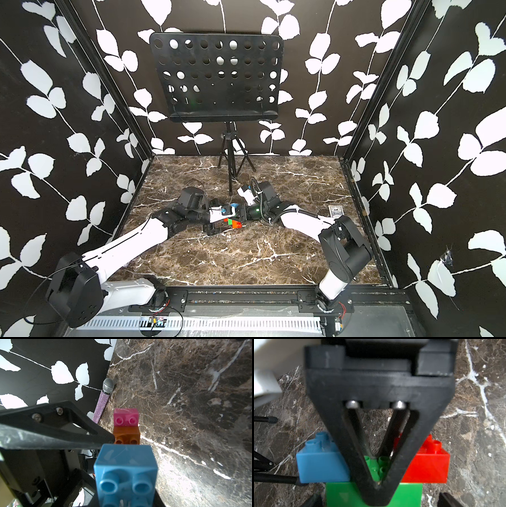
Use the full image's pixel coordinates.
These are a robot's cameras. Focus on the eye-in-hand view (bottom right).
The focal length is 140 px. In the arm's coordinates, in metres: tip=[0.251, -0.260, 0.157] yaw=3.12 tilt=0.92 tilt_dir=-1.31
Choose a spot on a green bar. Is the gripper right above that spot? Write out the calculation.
Green bar: pixel (342, 497)
Going straight down, the gripper lands at: (377, 498)
Error right in the picture ≈ -0.020 m
Error up in the picture ≈ 0.002 m
Picture right, in the arm's axes = (cos(yaw), sin(yaw)) = (cos(3.12), sin(3.12)) = (-1.000, 0.022)
Picture up, in the arm's axes = (-sin(yaw), cos(yaw)) = (-0.022, -1.000)
Move = error right * picture right + error up * picture up = -0.020 * (-1.000, 0.022) + 0.002 * (-0.022, -1.000) = (0.020, -0.002) m
Goal = tip + move = (0.251, -0.260) + (0.020, -0.002) = (0.271, -0.262) m
Length of the move = sqrt(0.020^2 + (-0.002)^2) = 0.02010 m
Lined up (within 0.02 m)? 0.02010 >= 0.02, so no
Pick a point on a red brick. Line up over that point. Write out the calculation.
Red brick: pixel (424, 467)
Going straight down, the gripper lands at: (377, 498)
Error right in the picture ≈ 0.034 m
Error up in the picture ≈ 0.018 m
Picture right, in the arm's axes = (cos(yaw), sin(yaw)) = (cos(3.12), sin(3.12)) = (-1.000, 0.022)
Picture up, in the arm's axes = (-sin(yaw), cos(yaw)) = (-0.022, -1.000)
Move = error right * picture right + error up * picture up = 0.034 * (-1.000, 0.022) + 0.018 * (-0.022, -1.000) = (-0.034, -0.017) m
Goal = tip + move = (0.251, -0.260) + (-0.034, -0.017) = (0.217, -0.277) m
Length of the move = sqrt((-0.034)^2 + (-0.017)^2) = 0.038 m
Lined up before the move (within 0.02 m)? 0.038 >= 0.02, so no
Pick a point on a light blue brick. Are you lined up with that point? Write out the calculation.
Light blue brick: pixel (321, 465)
Going straight down, the gripper lands at: (377, 498)
Error right in the picture ≈ -0.026 m
Error up in the picture ≈ 0.018 m
Picture right, in the arm's axes = (cos(yaw), sin(yaw)) = (cos(3.12), sin(3.12)) = (-1.000, 0.022)
Picture up, in the arm's axes = (-sin(yaw), cos(yaw)) = (-0.022, -1.000)
Move = error right * picture right + error up * picture up = -0.026 * (-1.000, 0.022) + 0.018 * (-0.022, -1.000) = (0.026, -0.019) m
Goal = tip + move = (0.251, -0.260) + (0.026, -0.019) = (0.277, -0.279) m
Length of the move = sqrt(0.026^2 + (-0.019)^2) = 0.032 m
Lined up (within 0.02 m)? 0.032 >= 0.02, so no
